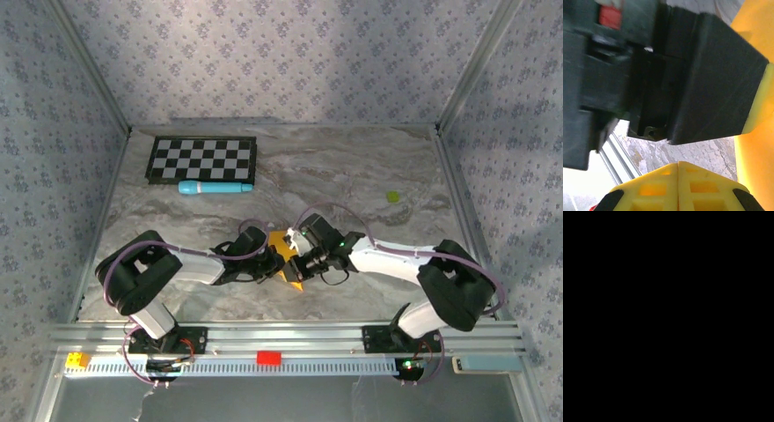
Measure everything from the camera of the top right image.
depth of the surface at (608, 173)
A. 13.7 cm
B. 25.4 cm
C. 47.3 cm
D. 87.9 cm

B

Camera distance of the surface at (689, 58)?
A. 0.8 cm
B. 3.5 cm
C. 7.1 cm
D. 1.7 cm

C

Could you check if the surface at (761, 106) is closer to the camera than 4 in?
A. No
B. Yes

B

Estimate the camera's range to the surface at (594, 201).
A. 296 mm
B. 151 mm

A

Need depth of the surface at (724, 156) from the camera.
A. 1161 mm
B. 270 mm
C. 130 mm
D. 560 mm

C

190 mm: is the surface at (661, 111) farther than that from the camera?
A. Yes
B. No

B

